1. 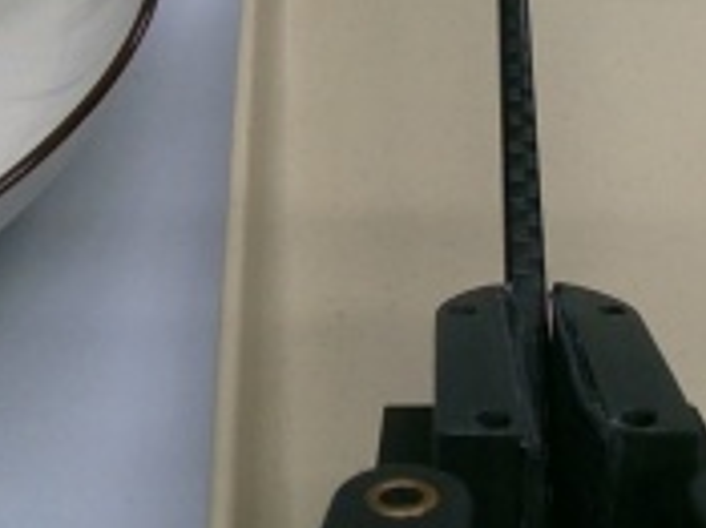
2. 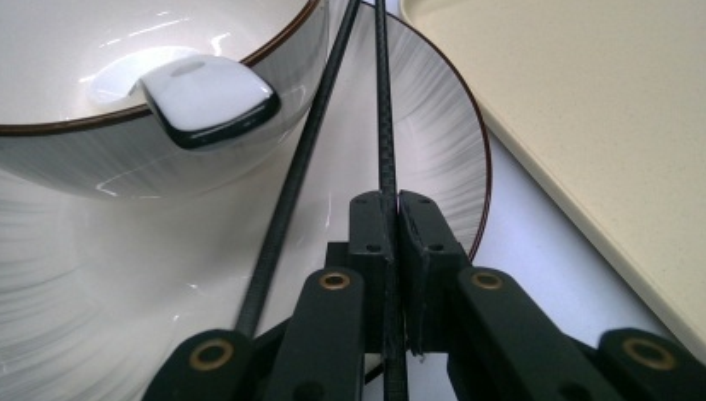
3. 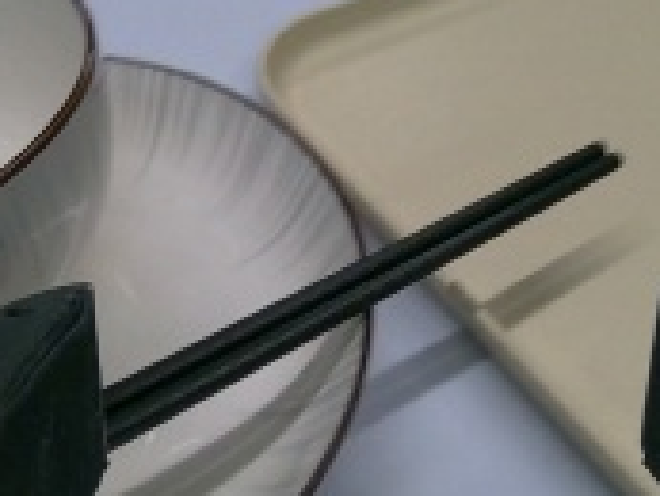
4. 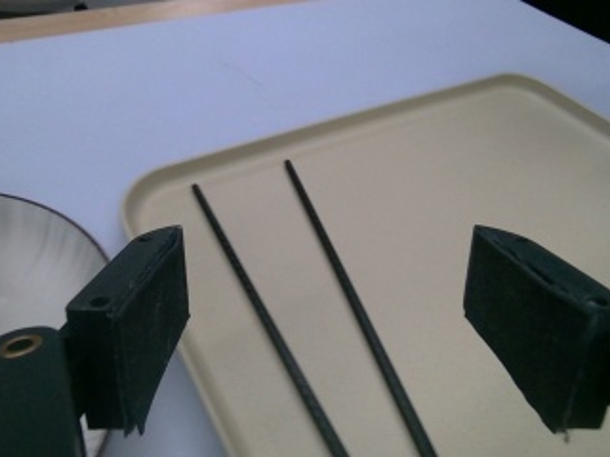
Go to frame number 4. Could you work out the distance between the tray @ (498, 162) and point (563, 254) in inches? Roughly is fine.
Around 3 inches.
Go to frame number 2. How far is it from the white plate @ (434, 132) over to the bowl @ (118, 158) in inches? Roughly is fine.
Around 4 inches.
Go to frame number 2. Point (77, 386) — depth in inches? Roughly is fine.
Around 4 inches.
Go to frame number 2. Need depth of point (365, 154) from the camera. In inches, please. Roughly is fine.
Around 6 inches.
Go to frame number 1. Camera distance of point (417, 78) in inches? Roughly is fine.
Around 7 inches.
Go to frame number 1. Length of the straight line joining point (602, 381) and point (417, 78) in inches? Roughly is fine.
Around 4 inches.
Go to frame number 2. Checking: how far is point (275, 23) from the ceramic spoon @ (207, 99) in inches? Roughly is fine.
Around 4 inches.
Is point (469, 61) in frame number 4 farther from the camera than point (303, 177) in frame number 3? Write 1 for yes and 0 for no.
1
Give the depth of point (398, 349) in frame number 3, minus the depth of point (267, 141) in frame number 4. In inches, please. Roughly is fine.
-3 inches.
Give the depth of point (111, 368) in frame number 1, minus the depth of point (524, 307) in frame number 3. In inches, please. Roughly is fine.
-3 inches.
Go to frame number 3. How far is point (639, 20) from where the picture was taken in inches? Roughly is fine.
Around 12 inches.
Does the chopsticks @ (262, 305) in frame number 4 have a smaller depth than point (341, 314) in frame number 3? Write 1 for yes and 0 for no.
0
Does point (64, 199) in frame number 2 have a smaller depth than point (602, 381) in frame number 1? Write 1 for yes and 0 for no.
0
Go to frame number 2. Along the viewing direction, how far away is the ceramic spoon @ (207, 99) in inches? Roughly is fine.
Around 2 inches.
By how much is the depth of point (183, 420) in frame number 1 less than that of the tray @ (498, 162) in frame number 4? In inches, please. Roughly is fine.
7 inches.
